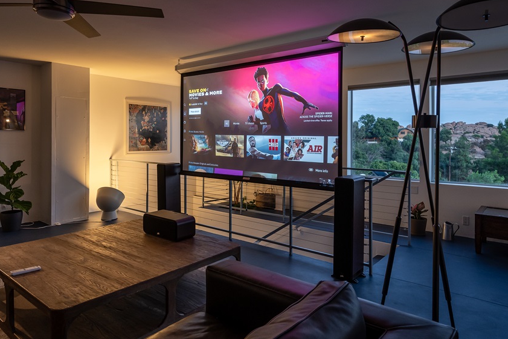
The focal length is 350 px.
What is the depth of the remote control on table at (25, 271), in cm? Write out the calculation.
Edges: (10, 274), (41, 267)
True size: about 19.3 cm
Apparent size = sqrt((41 - 10)^2 + (274 - 267)^2) = 32 px
Distance from the camera = focal length * true size / apparent size = 350 * 19.3 / 32 = 211.1 cm
